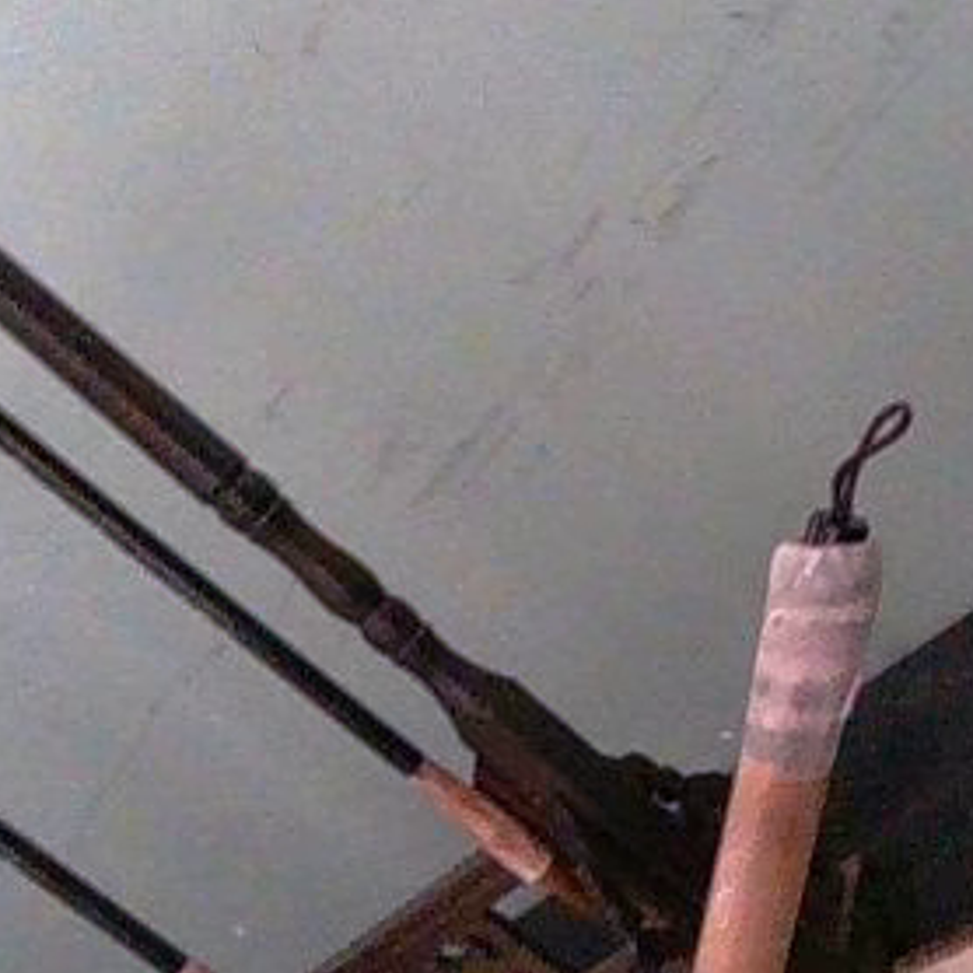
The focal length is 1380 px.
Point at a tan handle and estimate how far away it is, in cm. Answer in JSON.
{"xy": [817, 621], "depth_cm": 18.5}
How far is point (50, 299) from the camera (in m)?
0.279
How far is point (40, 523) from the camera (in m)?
0.552
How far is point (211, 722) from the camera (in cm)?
60.0
